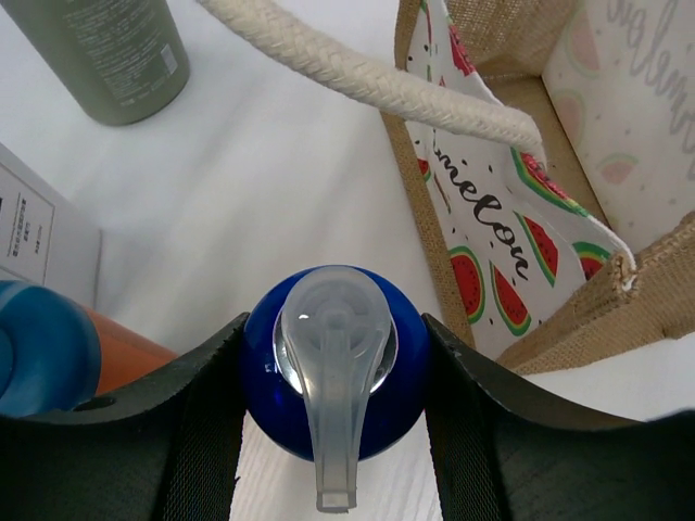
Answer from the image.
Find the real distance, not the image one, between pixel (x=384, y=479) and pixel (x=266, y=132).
0.239 m or so.
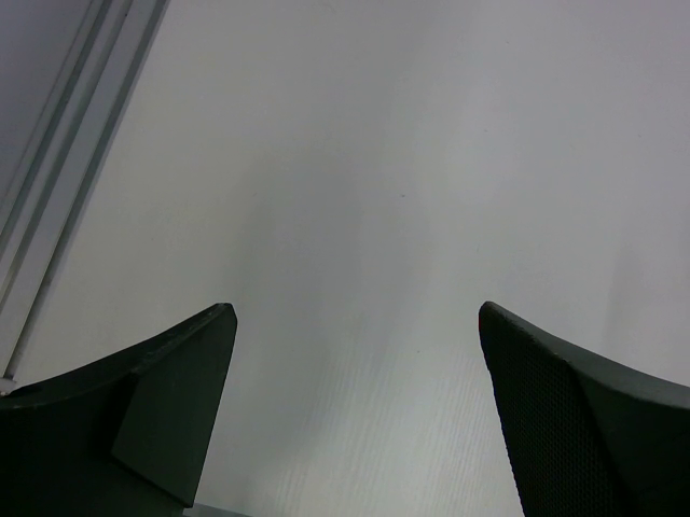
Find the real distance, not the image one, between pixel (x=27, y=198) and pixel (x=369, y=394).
0.356 m or so.
